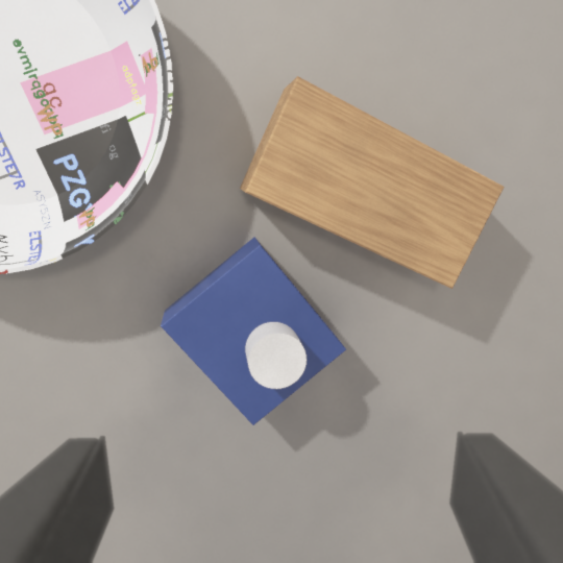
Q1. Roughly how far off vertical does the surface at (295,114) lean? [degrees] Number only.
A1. 90

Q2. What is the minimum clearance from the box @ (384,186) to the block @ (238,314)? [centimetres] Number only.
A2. 1.9

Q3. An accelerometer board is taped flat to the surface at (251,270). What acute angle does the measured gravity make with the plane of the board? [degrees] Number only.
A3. 90

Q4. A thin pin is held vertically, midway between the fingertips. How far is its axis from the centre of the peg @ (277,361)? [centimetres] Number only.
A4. 3.9

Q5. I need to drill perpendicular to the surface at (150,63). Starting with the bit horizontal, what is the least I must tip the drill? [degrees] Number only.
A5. 37

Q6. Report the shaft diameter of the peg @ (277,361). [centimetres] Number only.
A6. 2.6

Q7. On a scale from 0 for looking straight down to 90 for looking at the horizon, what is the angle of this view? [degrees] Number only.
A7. 14

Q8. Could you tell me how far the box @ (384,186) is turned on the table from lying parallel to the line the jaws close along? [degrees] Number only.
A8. 25

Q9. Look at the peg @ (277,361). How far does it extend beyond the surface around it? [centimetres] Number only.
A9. 1.8

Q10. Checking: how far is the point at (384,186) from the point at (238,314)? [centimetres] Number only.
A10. 8.9

